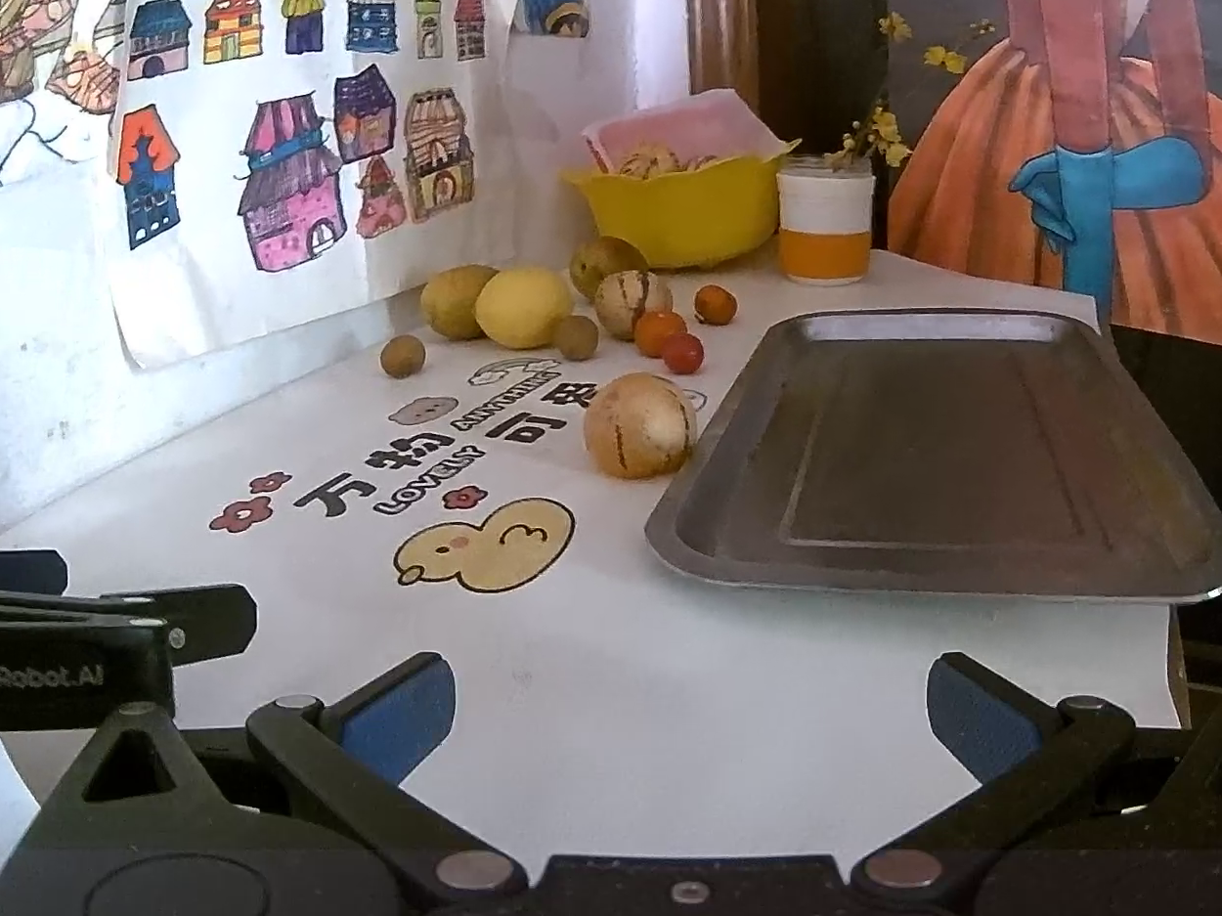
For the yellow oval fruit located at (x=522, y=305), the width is 63 mm.
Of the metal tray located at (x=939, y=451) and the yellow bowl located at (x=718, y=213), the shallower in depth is the metal tray.
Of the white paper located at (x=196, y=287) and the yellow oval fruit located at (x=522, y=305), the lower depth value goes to the white paper.
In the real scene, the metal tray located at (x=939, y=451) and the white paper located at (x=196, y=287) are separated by 415 mm, point to point.
